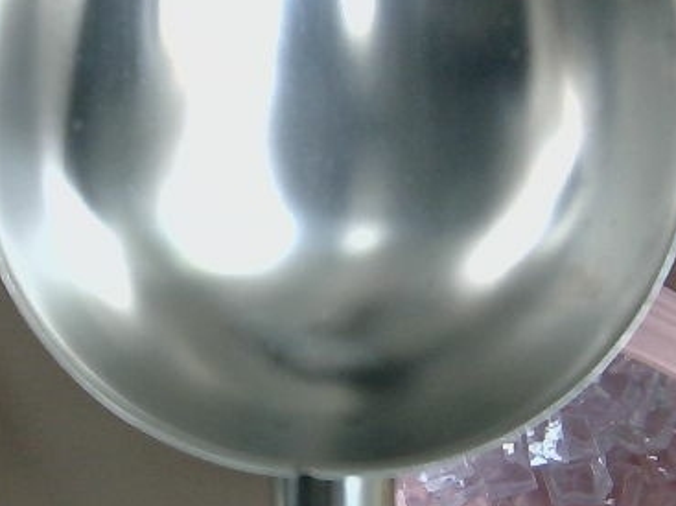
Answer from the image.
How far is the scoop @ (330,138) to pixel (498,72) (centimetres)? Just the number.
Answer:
3.0
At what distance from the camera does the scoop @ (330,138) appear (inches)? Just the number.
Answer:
5.9
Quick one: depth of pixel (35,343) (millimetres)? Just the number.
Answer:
566
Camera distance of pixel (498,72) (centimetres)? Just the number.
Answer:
15.1
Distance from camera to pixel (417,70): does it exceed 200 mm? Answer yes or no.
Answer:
no
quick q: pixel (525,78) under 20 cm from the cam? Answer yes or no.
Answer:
yes
